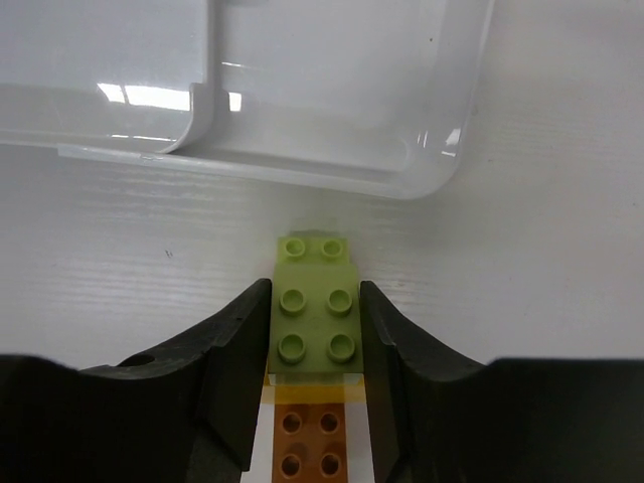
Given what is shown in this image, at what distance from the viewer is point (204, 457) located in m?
0.073

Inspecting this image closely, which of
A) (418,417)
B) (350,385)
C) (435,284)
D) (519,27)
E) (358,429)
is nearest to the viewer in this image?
(418,417)

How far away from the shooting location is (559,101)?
178 mm

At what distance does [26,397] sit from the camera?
34mm

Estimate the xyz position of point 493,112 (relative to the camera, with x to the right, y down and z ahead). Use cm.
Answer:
(7.3, -5.7, 17.7)

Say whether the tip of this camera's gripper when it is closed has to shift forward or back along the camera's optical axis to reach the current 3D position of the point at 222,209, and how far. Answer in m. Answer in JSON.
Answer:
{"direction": "forward", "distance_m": 0.030}

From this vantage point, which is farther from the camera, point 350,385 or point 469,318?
point 469,318

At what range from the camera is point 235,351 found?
0.298 feet

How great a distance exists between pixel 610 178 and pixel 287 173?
158 mm

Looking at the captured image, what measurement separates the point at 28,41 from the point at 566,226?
9.81 inches

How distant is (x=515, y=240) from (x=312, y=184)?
10.6 cm

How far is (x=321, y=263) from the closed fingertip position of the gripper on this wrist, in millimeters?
23

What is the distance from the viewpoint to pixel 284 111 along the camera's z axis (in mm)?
167

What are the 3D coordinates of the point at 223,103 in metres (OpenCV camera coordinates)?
(-0.044, -0.056, 0.163)

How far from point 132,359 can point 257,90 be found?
0.122m

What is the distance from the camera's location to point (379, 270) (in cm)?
19.6

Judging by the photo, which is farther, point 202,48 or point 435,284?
point 435,284

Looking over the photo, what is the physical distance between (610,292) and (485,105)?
0.127m

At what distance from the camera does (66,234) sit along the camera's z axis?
0.176 meters

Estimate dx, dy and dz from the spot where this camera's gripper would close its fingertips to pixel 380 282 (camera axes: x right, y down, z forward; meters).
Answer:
(0.031, 0.003, 0.049)

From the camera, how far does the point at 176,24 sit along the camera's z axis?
152 mm

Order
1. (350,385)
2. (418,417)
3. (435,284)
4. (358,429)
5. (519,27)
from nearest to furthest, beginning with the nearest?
(418,417), (350,385), (519,27), (435,284), (358,429)

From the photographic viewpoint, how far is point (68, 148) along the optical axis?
0.537ft

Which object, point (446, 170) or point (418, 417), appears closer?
point (418, 417)

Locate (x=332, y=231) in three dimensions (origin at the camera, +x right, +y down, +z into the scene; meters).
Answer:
(0.001, -0.003, 0.187)

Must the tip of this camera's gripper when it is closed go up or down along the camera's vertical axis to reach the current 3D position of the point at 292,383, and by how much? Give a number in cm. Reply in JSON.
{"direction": "down", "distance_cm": 3.3}

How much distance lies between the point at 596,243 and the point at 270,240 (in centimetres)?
16.7
